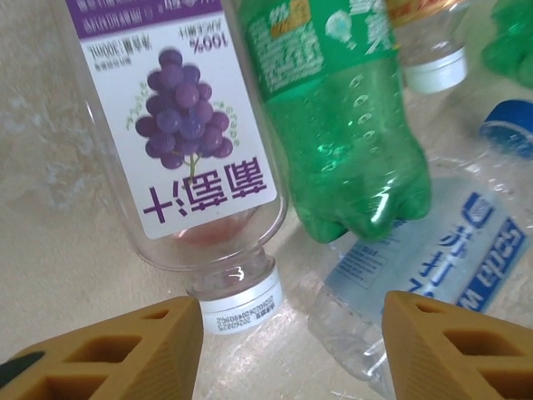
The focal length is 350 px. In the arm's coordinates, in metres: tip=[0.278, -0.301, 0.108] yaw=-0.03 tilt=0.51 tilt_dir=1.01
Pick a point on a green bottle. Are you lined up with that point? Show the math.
Green bottle: at (321, 41)
Spot straight below the gripper: (252, 259)
Error right in the image: about 0.021 m
Error up in the image: about 0.084 m
Image right, in the arm's axes = (cos(yaw), sin(yaw)) = (cos(-0.03), sin(-0.03)) = (1.000, -0.030)
Image up, in the arm's axes = (-sin(yaw), cos(yaw)) = (0.030, 1.000)
Move = error right * image right + error up * image up = 0.021 * (1.000, -0.030) + 0.084 * (0.030, 1.000) = (0.024, 0.083) m
Goal = tip + move = (0.278, -0.301) + (0.024, 0.083) = (0.302, -0.218) m
Distance to move = sqrt(0.024^2 + 0.083^2) = 0.086 m
Lined up (within 0.02 m)? 0.086 >= 0.02, so no
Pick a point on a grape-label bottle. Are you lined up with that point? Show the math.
Grape-label bottle: at (151, 39)
Spot straight below the gripper: (252, 259)
Error right in the image: about -0.039 m
Error up in the image: about 0.085 m
Image right, in the arm's axes = (cos(yaw), sin(yaw)) = (cos(-0.03), sin(-0.03)) = (1.000, -0.030)
Image up, in the arm's axes = (-sin(yaw), cos(yaw)) = (0.030, 1.000)
Move = error right * image right + error up * image up = -0.039 * (1.000, -0.030) + 0.085 * (0.030, 1.000) = (-0.036, 0.086) m
Goal = tip + move = (0.278, -0.301) + (-0.036, 0.086) = (0.242, -0.215) m
Distance to move = sqrt((-0.036)^2 + 0.086^2) = 0.093 m
Lined up (within 0.02 m)? 0.093 >= 0.02, so no
